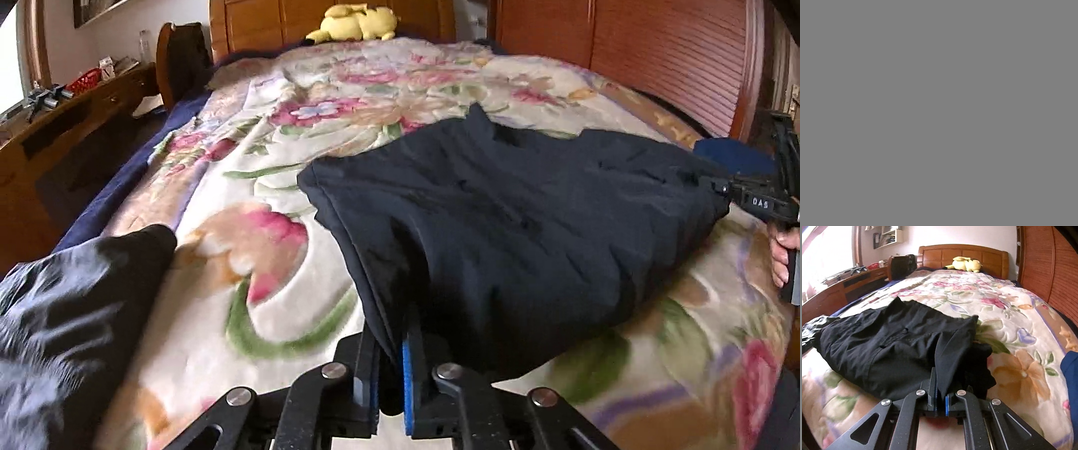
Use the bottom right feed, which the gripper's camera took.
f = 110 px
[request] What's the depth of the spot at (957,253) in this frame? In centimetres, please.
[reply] 132.4 centimetres
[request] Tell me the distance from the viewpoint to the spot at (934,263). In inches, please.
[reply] 57.7 inches
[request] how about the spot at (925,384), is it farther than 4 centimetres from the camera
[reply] yes
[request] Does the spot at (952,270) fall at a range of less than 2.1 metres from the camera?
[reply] yes
